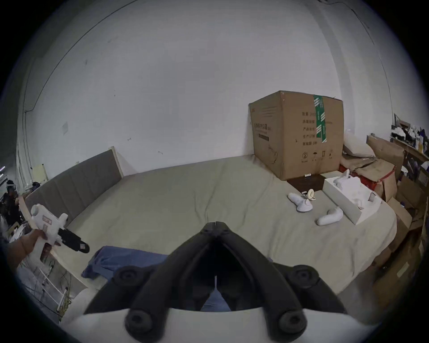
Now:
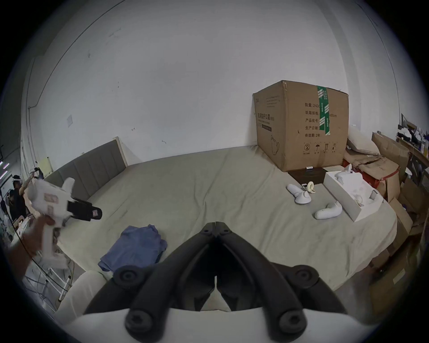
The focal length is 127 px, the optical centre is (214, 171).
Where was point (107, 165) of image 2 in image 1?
[102, 175]
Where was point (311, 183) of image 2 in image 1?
[311, 190]
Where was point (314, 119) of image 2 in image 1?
[311, 128]
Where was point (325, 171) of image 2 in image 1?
[323, 177]
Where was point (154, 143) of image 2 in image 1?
[150, 153]
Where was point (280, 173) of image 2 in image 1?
[279, 182]
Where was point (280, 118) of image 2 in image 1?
[278, 128]
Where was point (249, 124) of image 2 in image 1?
[245, 134]
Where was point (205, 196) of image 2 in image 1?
[207, 208]
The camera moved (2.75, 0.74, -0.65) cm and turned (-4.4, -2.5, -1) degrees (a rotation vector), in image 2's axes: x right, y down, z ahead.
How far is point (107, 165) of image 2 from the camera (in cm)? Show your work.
Same point in image 1: (102, 175)
Lens distortion: too large to triangulate
Estimated depth ≈ 100.0 cm
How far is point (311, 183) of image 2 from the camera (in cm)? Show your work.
Same point in image 1: (311, 190)
Lens distortion: too large to triangulate
Estimated depth ≈ 45.4 cm
